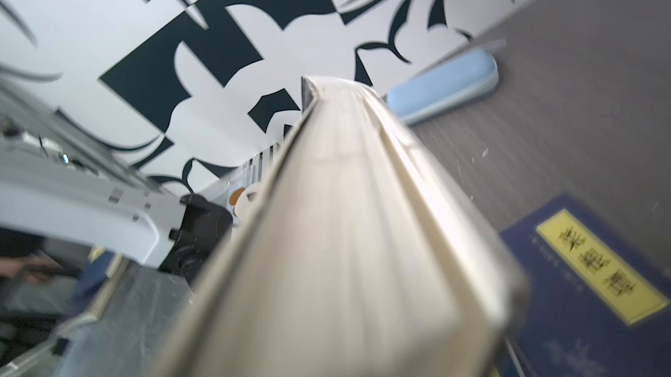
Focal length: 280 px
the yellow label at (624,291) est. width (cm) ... 3.4
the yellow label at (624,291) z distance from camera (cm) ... 21.7
